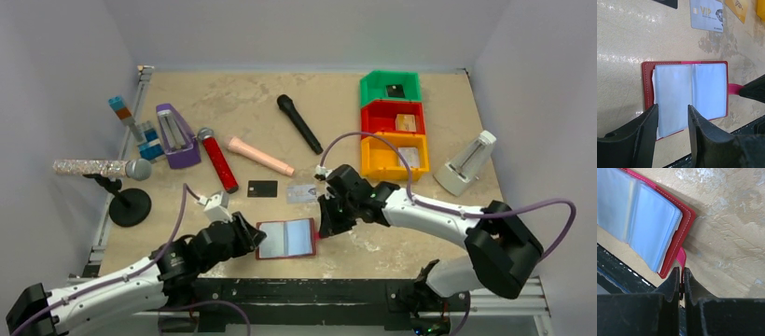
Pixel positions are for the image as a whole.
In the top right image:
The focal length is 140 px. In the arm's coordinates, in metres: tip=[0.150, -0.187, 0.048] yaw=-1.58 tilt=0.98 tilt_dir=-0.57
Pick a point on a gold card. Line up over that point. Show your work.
Gold card: pixel (737, 8)
Going straight down, the gripper lands at: (657, 103)
Gap right in the picture ≈ 0.198 m
Gap up in the picture ≈ 0.181 m
Picture right, in the arm's axes = (cos(yaw), sin(yaw)) = (cos(-1.58), sin(-1.58)) = (-0.009, -1.000)
Picture up, in the arm's axes = (-sin(yaw), cos(yaw)) = (1.000, -0.009)
Move = gap right × picture right + gap up × picture up = 0.198 × (-0.009, -1.000) + 0.181 × (1.000, -0.009) = (0.179, -0.200) m
Goal = tip + move = (0.150, -0.187) + (0.179, -0.200) = (0.329, -0.387) m
Distance to move = √(0.179² + (-0.200)²) = 0.268 m
Lined up before moving (within 0.02 m)? 0.268 ≥ 0.02, so no
